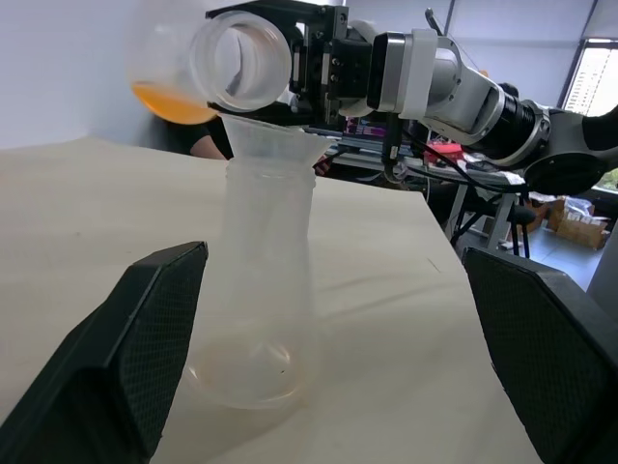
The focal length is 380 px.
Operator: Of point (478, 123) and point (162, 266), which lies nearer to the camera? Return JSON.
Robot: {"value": "point (162, 266)"}
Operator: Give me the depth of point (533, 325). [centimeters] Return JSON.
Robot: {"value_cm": 7.1}
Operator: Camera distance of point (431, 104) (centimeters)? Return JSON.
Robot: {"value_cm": 28.2}
